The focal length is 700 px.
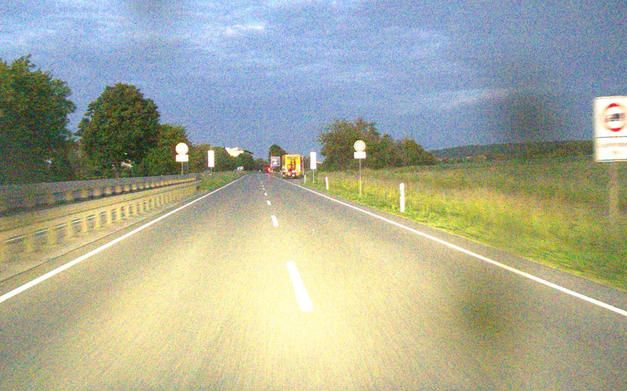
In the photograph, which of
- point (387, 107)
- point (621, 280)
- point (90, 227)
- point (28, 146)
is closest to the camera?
point (621, 280)

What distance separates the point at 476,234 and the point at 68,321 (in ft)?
40.1

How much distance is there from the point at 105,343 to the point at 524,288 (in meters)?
5.61

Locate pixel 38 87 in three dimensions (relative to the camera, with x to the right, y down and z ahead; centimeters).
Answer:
(-2119, -791, 5301)

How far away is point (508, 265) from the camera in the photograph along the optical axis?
11471 mm

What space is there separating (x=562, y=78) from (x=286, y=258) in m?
6.92

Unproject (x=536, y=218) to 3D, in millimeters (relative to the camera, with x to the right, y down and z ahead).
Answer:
(5628, 543, 17770)

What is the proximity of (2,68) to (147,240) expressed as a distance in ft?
148

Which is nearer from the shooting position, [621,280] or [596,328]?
[596,328]

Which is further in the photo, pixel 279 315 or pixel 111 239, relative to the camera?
pixel 111 239

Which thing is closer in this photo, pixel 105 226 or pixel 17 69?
pixel 105 226

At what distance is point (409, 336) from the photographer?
6.59 meters

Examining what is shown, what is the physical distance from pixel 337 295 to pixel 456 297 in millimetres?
1439

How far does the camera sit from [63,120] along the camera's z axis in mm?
62909

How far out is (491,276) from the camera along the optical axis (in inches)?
406

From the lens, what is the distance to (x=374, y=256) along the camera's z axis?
12.6 metres

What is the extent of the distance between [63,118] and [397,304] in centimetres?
6029

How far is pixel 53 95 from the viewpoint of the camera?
185 feet

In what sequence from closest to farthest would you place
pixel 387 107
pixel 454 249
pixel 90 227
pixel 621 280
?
pixel 621 280
pixel 454 249
pixel 90 227
pixel 387 107

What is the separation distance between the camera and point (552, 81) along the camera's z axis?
14482 millimetres

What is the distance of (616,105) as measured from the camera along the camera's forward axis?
14192 millimetres

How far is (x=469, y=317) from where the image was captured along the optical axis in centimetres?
737

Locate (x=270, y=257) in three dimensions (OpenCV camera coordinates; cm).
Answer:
(-75, 103, 1225)
